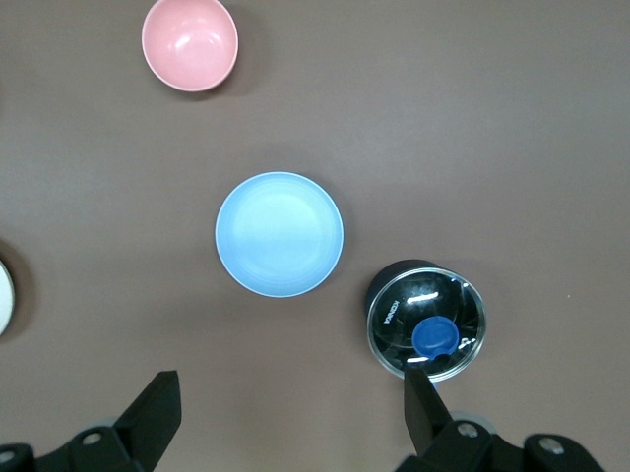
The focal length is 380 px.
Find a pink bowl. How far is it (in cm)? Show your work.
Pixel: (189, 44)
Edges: (142, 46), (238, 46)
Apparent size = 238 - 142 = 96 px
Real size ~ 13.9 cm
Depth = focal length * real size / apparent size = 380 * 13.9 / 96 = 55.0 cm
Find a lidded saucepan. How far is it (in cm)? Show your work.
Pixel: (427, 320)
Edges: (367, 321), (484, 321)
Apparent size = 484 - 367 = 117 px
Real size ~ 16.4 cm
Depth = focal length * real size / apparent size = 380 * 16.4 / 117 = 53.3 cm
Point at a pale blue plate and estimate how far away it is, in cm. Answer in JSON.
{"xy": [281, 234], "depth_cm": 61.2}
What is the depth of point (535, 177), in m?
0.60
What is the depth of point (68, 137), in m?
0.60
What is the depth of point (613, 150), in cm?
59.3
